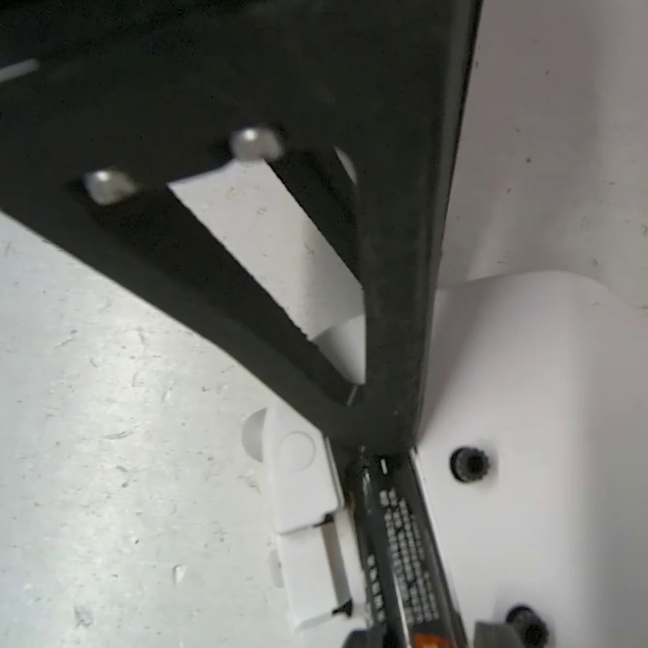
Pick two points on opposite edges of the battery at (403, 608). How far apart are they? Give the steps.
Actual span ≈ 1.5 cm
Edges: (370, 615), (451, 600)
Span in the image = sqrt((451 - 370)^2 + (615 - 600)^2) = 82 px
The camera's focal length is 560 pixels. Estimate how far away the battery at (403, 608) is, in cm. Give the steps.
Depth = focal length * actual span / span in the image = 560 * 1.5 / 82 = 10.2 cm
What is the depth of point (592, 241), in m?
0.173
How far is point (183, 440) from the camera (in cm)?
14.6
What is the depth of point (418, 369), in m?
0.094
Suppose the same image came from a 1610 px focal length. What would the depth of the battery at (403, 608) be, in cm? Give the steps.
Depth = focal length * actual span / span in the image = 1610 * 1.5 / 82 = 29.5 cm
